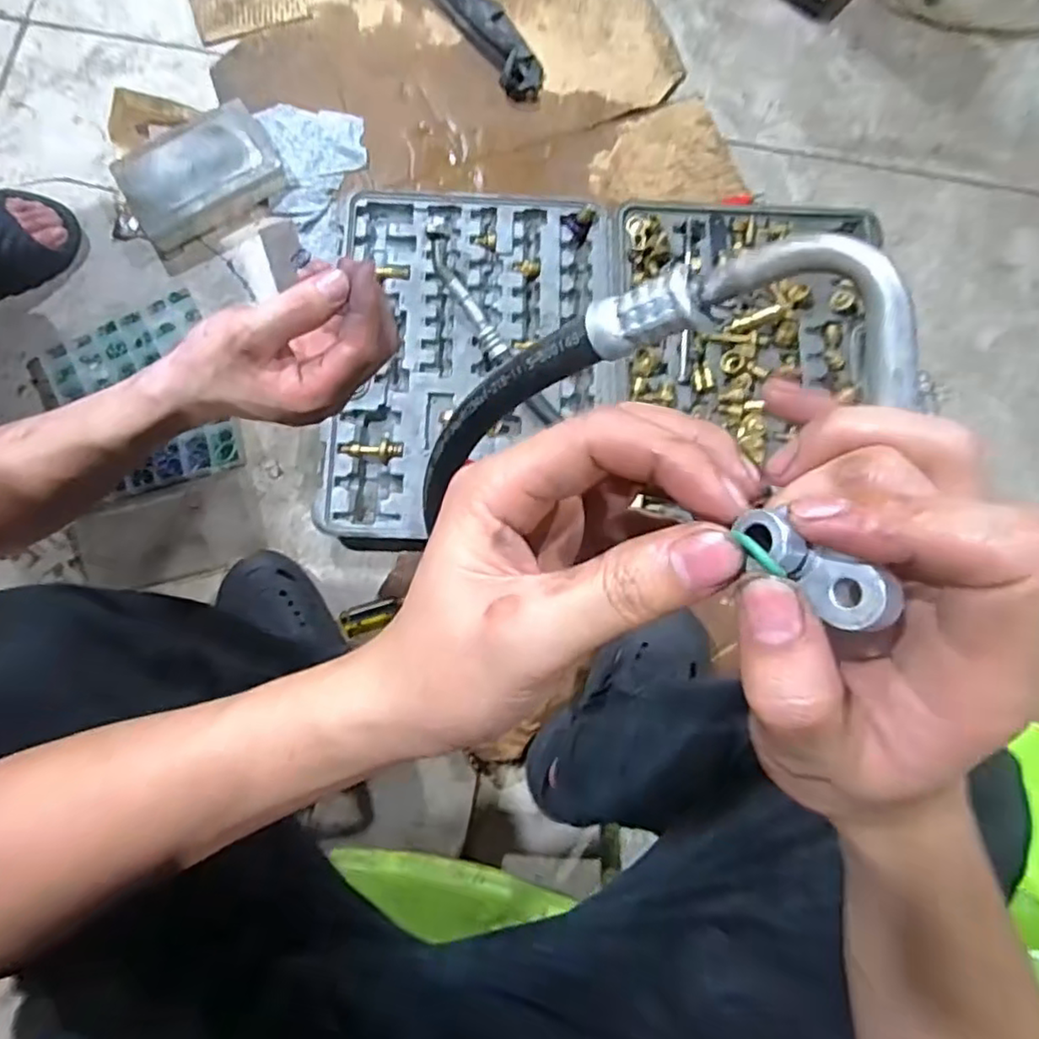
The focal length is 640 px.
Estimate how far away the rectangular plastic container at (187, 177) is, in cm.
84.6
